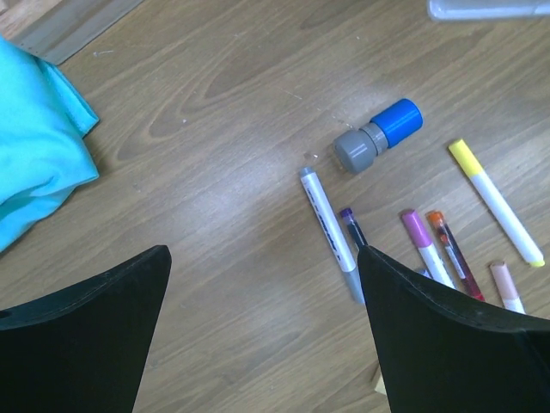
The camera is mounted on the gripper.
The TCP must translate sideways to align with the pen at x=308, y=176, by 3.1 centimetres to the right.
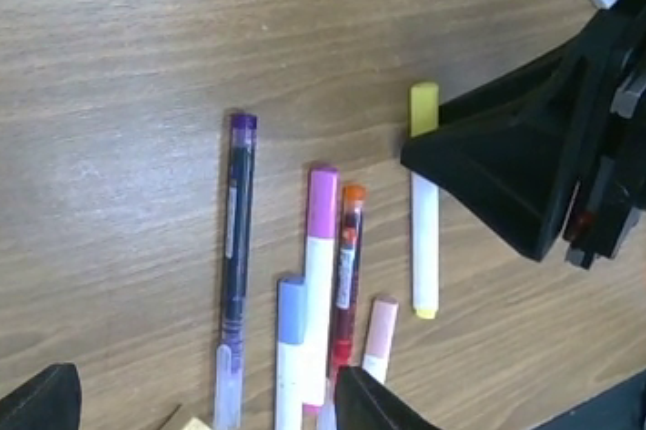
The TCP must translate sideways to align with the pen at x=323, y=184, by 4.4 centimetres to the right.
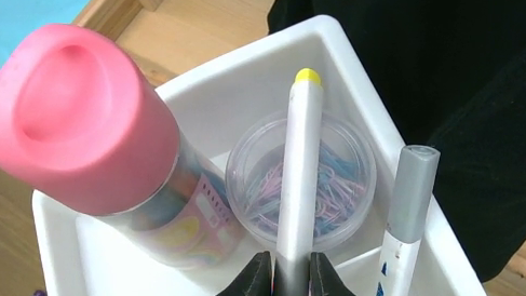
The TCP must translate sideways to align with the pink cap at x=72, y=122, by 4.8 centimetres to the left.
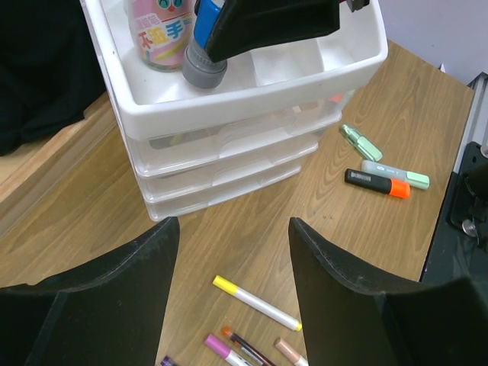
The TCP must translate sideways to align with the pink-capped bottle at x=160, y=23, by 5.1 centimetres to the left.
